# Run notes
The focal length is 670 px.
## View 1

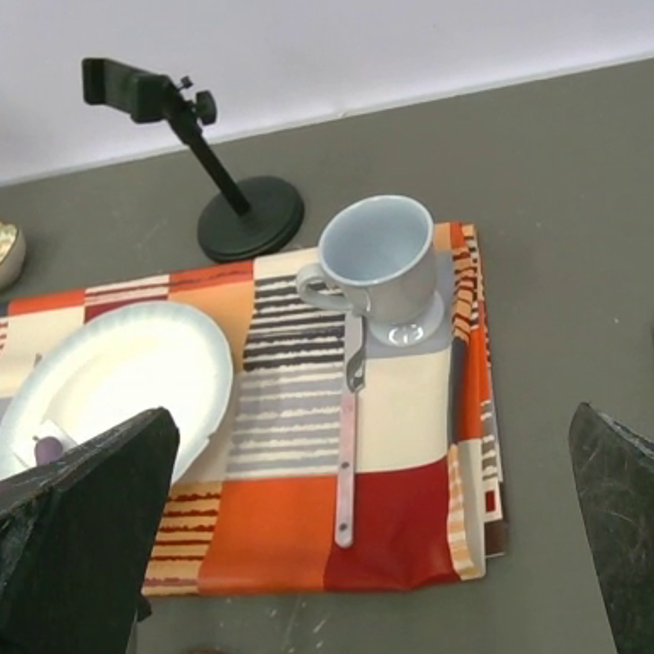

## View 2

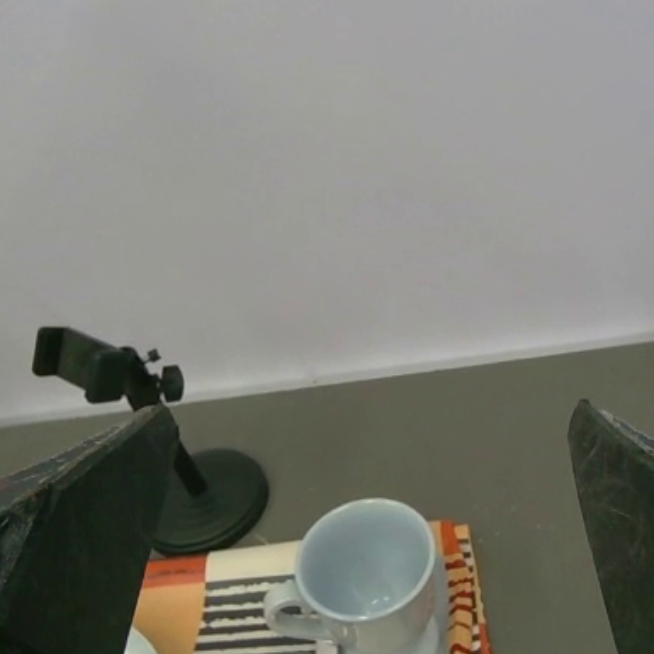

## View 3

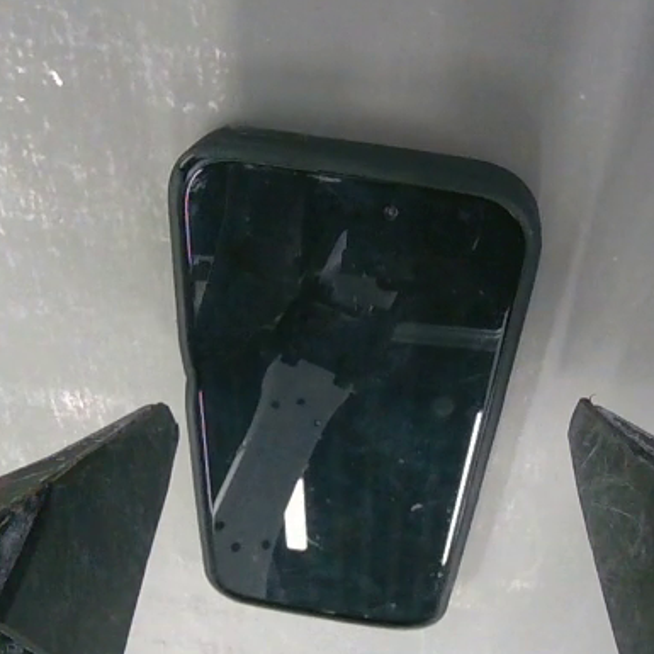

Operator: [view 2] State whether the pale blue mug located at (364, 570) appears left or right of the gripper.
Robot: Should be left.
